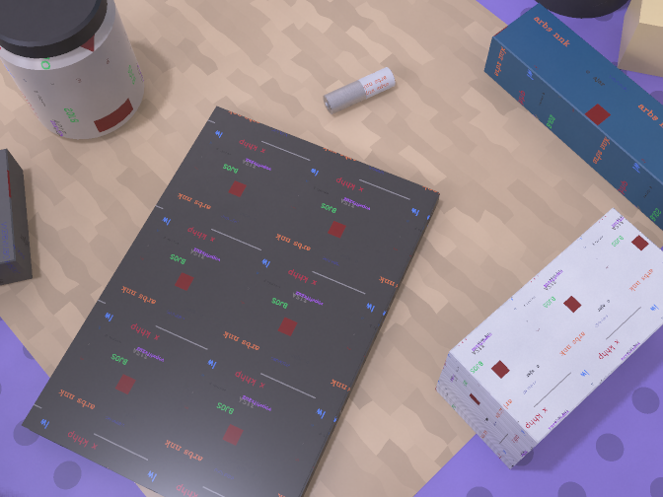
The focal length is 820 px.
From the camera, how far is the spot at (373, 227)? Tell me briefly.

It's about 0.522 meters away.

From the camera, how far is the battery at (358, 90)? Tell me briefly.

It's about 0.565 meters away.

From the camera, how far is the box at (617, 127)? Tell me briefly.

It's about 0.518 meters away.

From the camera, how far is the spot at (566, 231)? Tell me briefly.

It's about 0.533 meters away.

From the camera, how far is the spot at (332, 92)? Tell me briefly.

It's about 0.565 meters away.

From the camera, how far is the spot at (589, 349)? Tell me briefly.

It's about 0.419 meters away.

